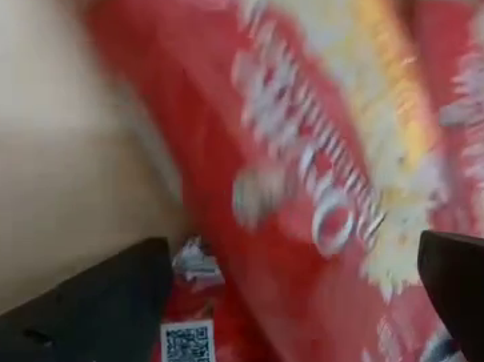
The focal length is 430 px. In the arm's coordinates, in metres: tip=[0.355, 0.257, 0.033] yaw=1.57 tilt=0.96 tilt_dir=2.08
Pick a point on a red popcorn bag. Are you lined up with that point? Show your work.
Red popcorn bag: pixel (334, 161)
Spot straight below the gripper: (290, 254)
Gap right in the image: about 0.011 m
Gap up in the image: about 0.024 m
Image right, in the arm's axes = (cos(yaw), sin(yaw)) = (cos(1.57), sin(1.57)) = (0.001, 1.000)
Image up, in the arm's axes = (-sin(yaw), cos(yaw)) = (-1.000, 0.001)
Move = gap right * image right + gap up * image up = 0.011 * (0.001, 1.000) + 0.024 * (-1.000, 0.001) = (-0.024, 0.011) m
New position = tip + move = (0.355, 0.257) + (-0.024, 0.011) = (0.331, 0.268) m
Distance to move = sqrt((-0.024)^2 + 0.011^2) = 0.026 m
Lined up (within 0.02 m)? 0.026 >= 0.02, so no
